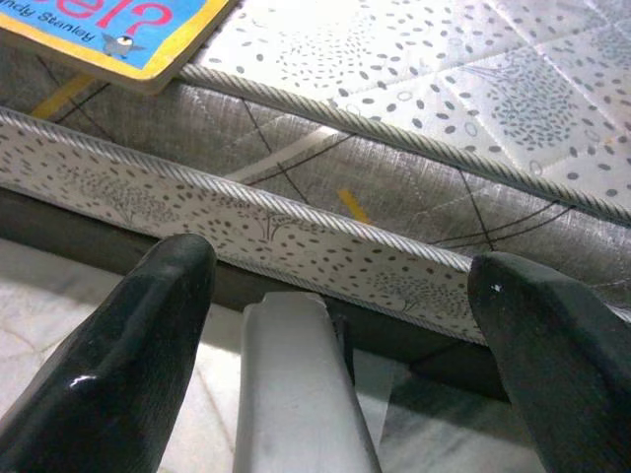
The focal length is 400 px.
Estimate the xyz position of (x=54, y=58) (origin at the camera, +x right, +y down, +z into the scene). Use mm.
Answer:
(-156, -104, 226)

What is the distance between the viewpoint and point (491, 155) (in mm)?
261

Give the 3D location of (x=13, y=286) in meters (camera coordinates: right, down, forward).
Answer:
(-0.444, 0.068, 0.559)

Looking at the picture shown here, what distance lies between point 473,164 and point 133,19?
23.7 cm

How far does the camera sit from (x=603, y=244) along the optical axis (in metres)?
0.259

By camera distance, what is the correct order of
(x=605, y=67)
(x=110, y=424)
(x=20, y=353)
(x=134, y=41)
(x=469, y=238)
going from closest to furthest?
(x=110, y=424)
(x=134, y=41)
(x=469, y=238)
(x=605, y=67)
(x=20, y=353)

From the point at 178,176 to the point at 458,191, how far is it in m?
0.197

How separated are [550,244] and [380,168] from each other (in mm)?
125

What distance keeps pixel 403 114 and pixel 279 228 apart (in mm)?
127

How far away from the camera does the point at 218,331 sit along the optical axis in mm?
579

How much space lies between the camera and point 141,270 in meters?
0.075

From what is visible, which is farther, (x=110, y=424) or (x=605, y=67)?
(x=605, y=67)

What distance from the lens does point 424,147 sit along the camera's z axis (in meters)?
0.253

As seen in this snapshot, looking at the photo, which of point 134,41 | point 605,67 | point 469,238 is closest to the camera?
point 134,41

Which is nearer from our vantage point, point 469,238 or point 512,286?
point 512,286

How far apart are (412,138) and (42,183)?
0.341 meters

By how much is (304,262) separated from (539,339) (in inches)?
11.50

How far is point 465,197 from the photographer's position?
25.7 cm

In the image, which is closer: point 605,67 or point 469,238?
point 469,238

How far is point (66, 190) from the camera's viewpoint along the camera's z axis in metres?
0.366

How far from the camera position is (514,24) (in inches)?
13.14

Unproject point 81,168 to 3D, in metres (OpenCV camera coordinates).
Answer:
(-0.198, -0.057, 0.321)

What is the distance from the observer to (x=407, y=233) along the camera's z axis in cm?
28.4
